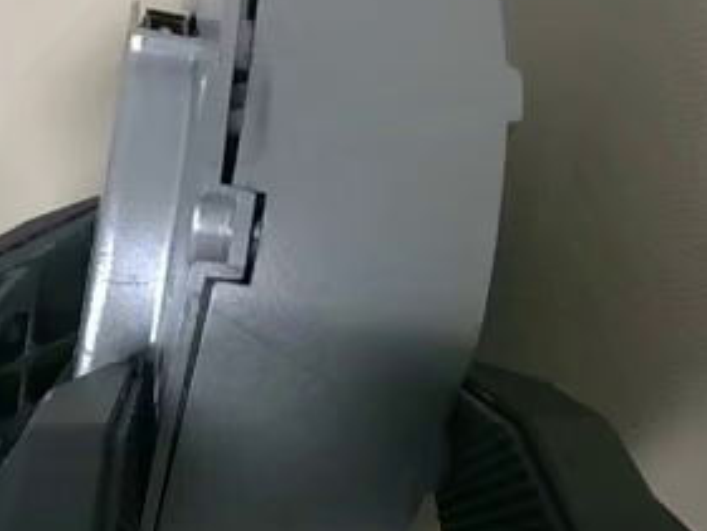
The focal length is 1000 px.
Query: Can you tell how far the surface at (x=127, y=222) is from the camera? Report lengths in cm. No need to be exact. Spell it out.
Result: nine centimetres
Query: Q: distance between the surface at (x=28, y=461) and the surface at (x=449, y=154)? Report lengths in cm. No need to be exact. Spell it out.
Result: four centimetres
Query: Let me know the depth of the surface at (x=449, y=154). Report lengths in cm. No need to be exact. Spell it out.
Result: nine centimetres
Query: How far is the surface at (x=378, y=320) away from the surface at (x=549, y=481)? Report lengths in cm. No need to be exact. Spell it out.
Result: two centimetres
Query: how far away is the surface at (x=28, y=461) from the camera in this shot
Report lengths in cm. No need to be exact. Spell it out.
Result: seven centimetres
Query: depth of the surface at (x=549, y=481)
Report lengths in cm. No need to be exact. Spell it out.
Result: seven centimetres
Query: Find the distance between the surface at (x=592, y=413) and the camera. Report lengths in cm. No need to be exact. Spell it out.
Result: eight centimetres
Query: 5 centimetres — is the surface at (x=378, y=320) closer than that to the camera?
Result: no
